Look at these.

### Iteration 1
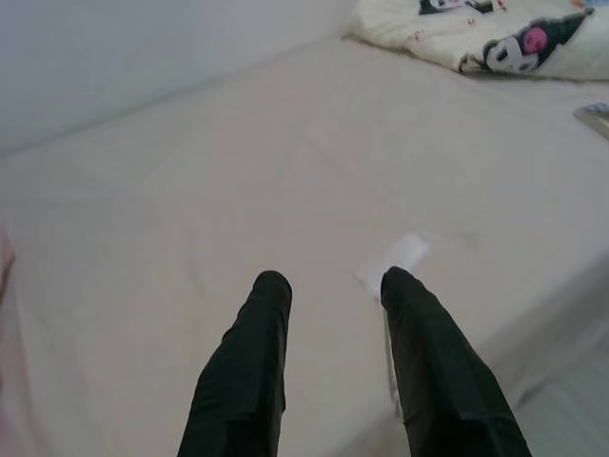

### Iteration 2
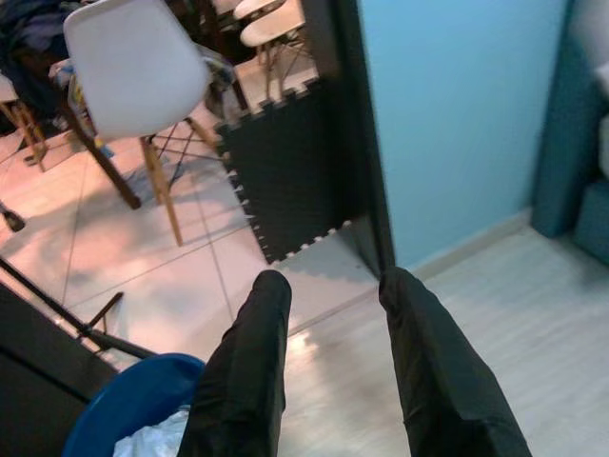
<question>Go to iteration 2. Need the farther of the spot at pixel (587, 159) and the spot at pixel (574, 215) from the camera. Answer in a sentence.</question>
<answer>The spot at pixel (574, 215) is deeper.</answer>
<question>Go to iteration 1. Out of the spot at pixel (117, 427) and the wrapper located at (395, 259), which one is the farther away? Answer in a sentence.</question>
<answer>That would be the wrapper located at (395, 259).</answer>
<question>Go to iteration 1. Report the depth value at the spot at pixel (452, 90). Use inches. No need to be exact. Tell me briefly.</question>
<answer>31 in or so.</answer>
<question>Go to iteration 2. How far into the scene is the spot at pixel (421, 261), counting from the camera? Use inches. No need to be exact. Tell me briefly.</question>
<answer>About 36 in from the camera.</answer>
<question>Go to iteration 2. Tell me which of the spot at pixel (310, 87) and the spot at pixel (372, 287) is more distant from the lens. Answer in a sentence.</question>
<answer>That would be the spot at pixel (372, 287).</answer>
